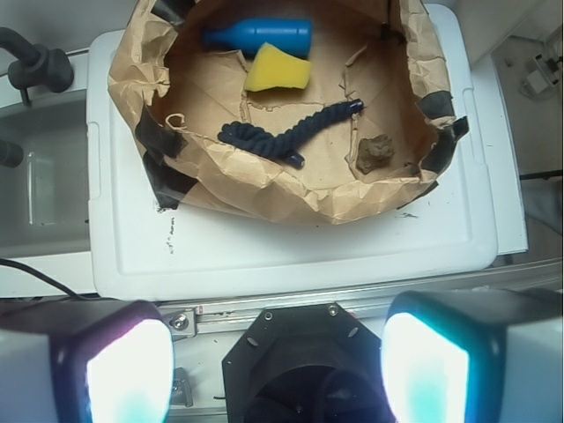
Point [302, 269] is at a depth of 27.8 cm.
Point [159, 133] lies at roughly 18.7 cm from the camera.
Point [420, 219] has a depth from the camera of 28.0 cm.
Measured from the camera, point [472, 279] is 27.4 cm away.
The z-distance from the camera to point [421, 254] is 27.7 cm.
The depth of point [217, 246] is 28.1 cm.
Seen from the camera, point [128, 219] lies at a depth of 28.6 cm.
